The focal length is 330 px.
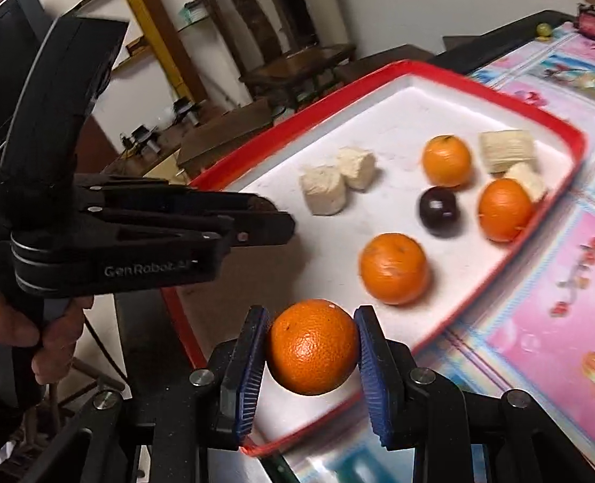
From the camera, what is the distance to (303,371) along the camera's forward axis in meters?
0.097

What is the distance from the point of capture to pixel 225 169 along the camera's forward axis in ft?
0.873

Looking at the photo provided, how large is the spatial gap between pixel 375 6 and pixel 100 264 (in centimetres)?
199.7

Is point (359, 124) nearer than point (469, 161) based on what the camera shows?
No

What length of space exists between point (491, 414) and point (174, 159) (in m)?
1.647

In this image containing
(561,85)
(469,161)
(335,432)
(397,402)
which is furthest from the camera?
(561,85)

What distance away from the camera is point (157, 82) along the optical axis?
65.04 inches

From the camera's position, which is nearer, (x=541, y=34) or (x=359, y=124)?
(x=359, y=124)

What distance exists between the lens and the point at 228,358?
8.9 centimetres

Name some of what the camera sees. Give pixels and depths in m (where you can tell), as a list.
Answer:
- patterned tablecloth [594, 291]
- orange [312, 347]: 0.099 m

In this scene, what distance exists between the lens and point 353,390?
150 mm

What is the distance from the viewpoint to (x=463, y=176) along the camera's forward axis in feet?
0.627

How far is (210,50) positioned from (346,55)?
2.890 ft

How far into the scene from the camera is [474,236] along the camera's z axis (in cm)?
18.0

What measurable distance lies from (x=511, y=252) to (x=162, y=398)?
15.9 cm

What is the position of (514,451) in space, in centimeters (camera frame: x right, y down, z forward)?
(4.4, 4.4, 4.6)

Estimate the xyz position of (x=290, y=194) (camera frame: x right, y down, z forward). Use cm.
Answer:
(-0.6, -3.6, 25.4)

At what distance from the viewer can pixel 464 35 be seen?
1.182 meters
